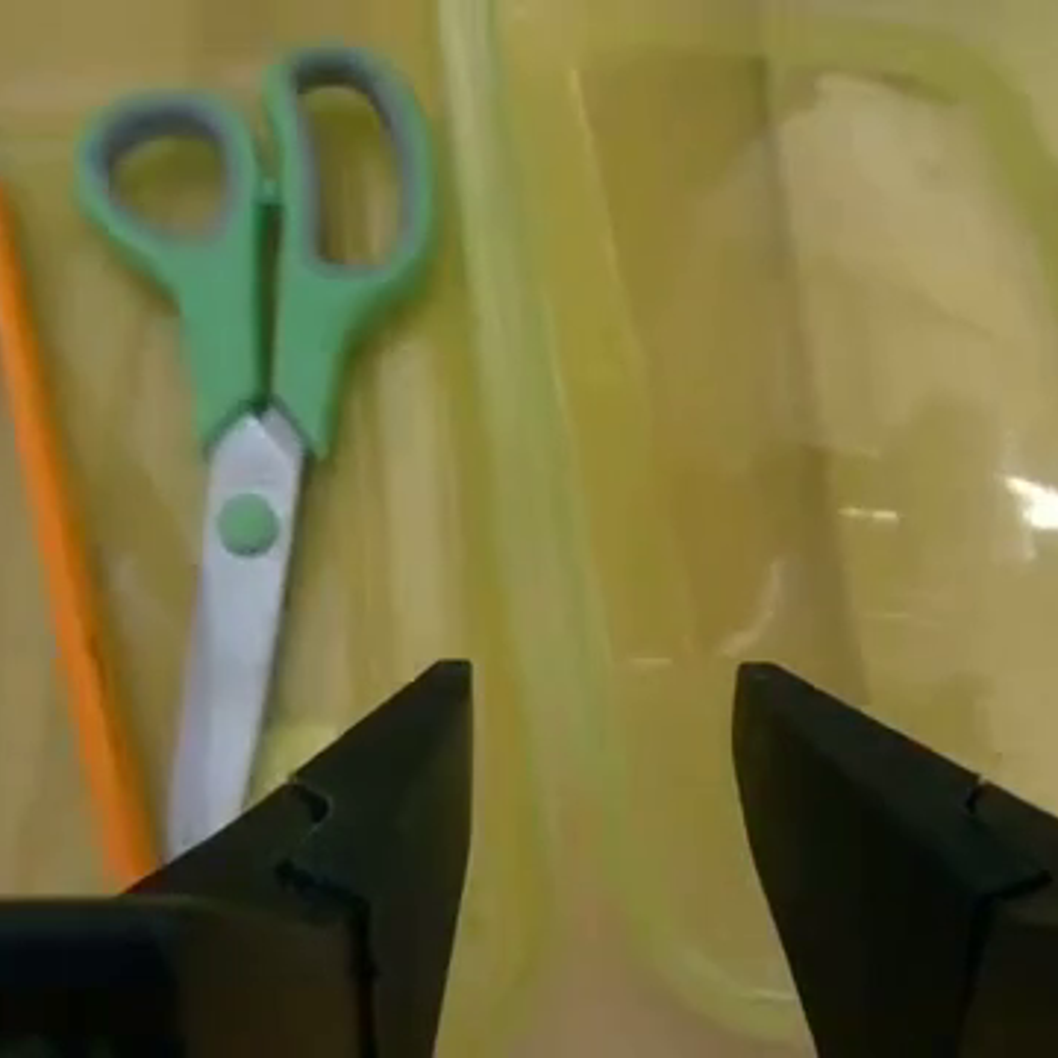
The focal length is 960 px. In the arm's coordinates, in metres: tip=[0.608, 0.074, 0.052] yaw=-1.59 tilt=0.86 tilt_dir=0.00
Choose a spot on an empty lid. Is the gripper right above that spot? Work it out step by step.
Empty lid: pixel (918, 468)
Where the gripper would land: (598, 790)
Error right in the image ≈ 0.061 m
Error up in the image ≈ 0.058 m
Image right, in the arm's axes = (cos(yaw), sin(yaw)) = (cos(-1.59), sin(-1.59)) = (-0.019, -1.000)
Image up, in the arm's axes = (-sin(yaw), cos(yaw)) = (1.000, -0.019)
Move = error right × image right + error up × image up = 0.061 × (-0.019, -1.000) + 0.058 × (1.000, -0.019) = (0.057, -0.062) m
Target = tip + move = (0.608, 0.074) + (0.057, -0.062) = (0.665, 0.012) m
Distance to move = √(0.057² + (-0.062)²) = 0.084 m
Lined up (within 0.02 m)? 0.084 ≥ 0.02, so no
